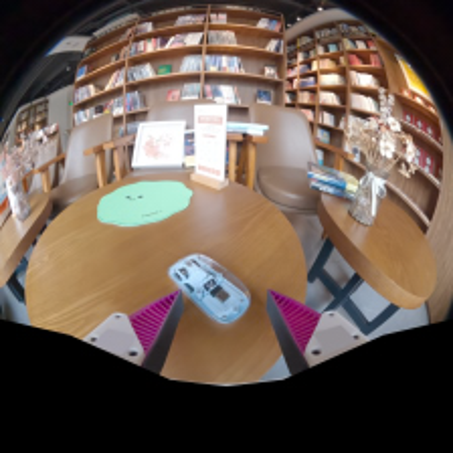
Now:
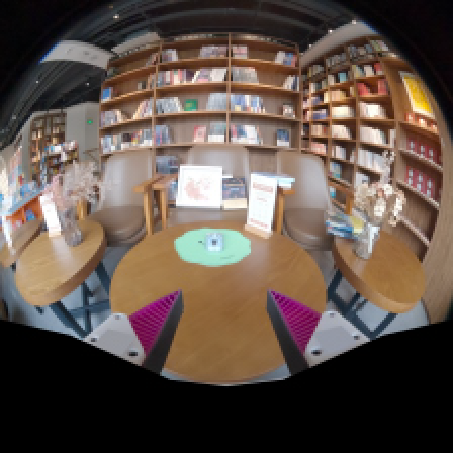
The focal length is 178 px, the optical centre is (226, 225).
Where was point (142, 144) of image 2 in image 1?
[114, 113]
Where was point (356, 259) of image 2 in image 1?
[354, 225]
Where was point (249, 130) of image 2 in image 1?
[226, 90]
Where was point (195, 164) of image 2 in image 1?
[155, 121]
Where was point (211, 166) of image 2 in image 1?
[173, 121]
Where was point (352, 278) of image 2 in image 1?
[350, 251]
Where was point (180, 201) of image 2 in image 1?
[138, 161]
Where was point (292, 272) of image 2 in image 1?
[247, 235]
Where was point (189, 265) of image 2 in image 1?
[101, 228]
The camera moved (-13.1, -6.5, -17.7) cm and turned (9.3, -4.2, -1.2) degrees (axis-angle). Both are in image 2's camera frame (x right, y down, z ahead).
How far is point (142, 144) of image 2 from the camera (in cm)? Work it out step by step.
In image 1: (114, 113)
Lens distortion: too large to triangulate
Estimated depth: about 189.8 cm
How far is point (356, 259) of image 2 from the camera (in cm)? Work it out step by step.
In image 1: (354, 225)
Lens distortion: too large to triangulate
Estimated depth: about 51.3 cm
